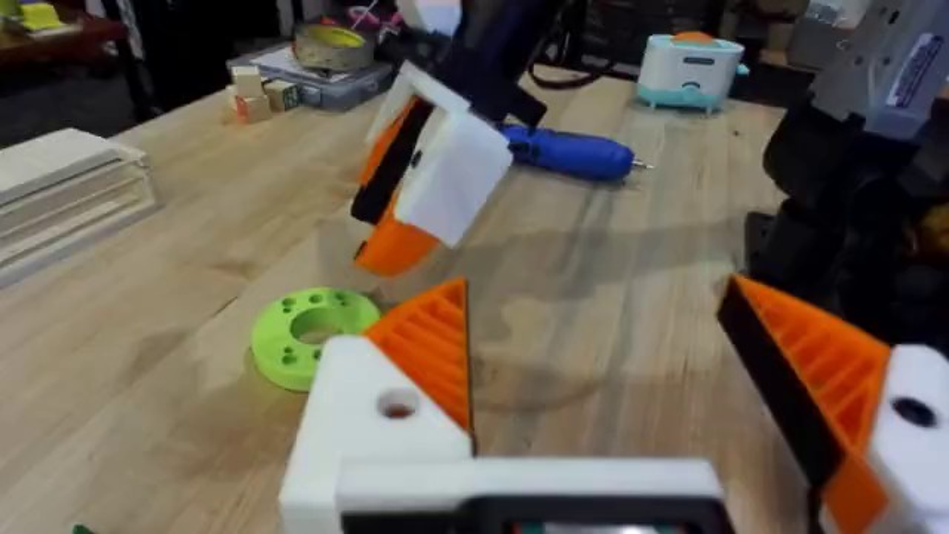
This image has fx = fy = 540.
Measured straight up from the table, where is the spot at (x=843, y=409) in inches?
7.6
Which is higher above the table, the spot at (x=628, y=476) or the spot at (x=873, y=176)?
spot at (x=628, y=476)
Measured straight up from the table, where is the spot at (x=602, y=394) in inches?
0.0
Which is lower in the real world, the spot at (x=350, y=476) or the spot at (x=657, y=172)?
spot at (x=657, y=172)
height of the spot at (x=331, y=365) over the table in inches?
7.7
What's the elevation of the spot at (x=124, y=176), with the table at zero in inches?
1.3
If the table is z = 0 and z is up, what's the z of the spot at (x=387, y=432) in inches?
7.8
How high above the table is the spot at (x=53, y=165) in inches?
2.1
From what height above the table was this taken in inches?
11.1
